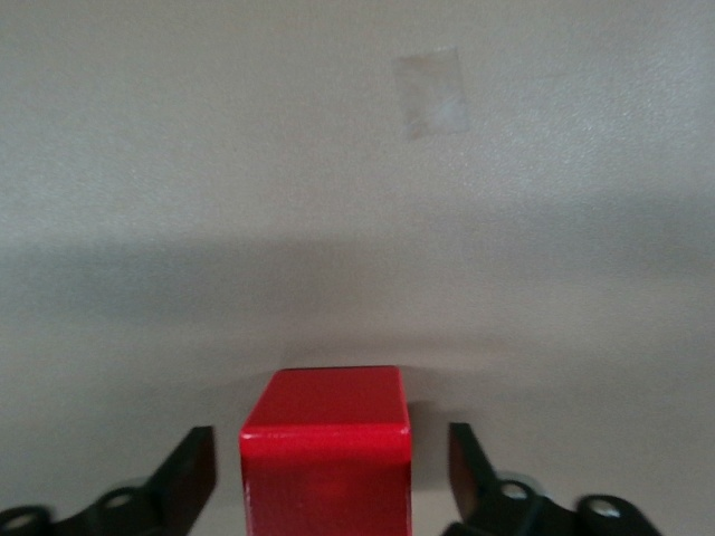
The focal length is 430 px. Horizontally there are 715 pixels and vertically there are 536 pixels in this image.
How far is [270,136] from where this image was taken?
0.15 metres

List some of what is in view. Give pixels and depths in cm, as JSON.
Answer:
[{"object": "red block", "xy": [326, 447], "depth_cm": 12.1}]

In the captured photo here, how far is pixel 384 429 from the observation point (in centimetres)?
12.2

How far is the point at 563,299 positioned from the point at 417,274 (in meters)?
0.06

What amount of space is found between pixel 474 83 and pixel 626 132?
0.189 feet

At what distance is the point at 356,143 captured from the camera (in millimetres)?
155

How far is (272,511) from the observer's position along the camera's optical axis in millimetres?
124

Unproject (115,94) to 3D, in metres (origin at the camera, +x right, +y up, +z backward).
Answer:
(-0.087, 0.064, -0.153)

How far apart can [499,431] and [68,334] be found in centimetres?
17.2

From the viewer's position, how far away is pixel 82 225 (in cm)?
15.9

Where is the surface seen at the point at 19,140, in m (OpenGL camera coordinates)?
(-0.123, 0.048, -0.155)

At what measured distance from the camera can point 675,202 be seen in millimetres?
157

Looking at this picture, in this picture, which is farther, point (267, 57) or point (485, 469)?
point (267, 57)

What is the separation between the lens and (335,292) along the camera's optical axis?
0.16 meters

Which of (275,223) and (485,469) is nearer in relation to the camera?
(485,469)

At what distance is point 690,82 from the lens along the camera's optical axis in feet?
0.49

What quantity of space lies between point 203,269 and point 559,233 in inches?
5.21
